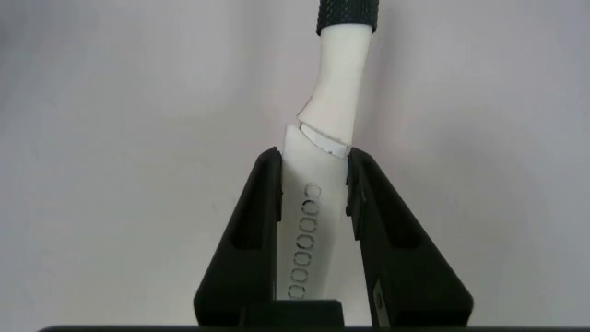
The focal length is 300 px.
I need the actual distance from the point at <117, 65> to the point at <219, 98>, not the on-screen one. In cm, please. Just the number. 7.4
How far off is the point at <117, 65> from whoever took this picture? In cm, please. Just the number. 19.6
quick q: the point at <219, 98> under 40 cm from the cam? Yes.
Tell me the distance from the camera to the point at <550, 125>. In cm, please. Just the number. 17.9
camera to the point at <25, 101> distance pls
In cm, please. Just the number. 19.8
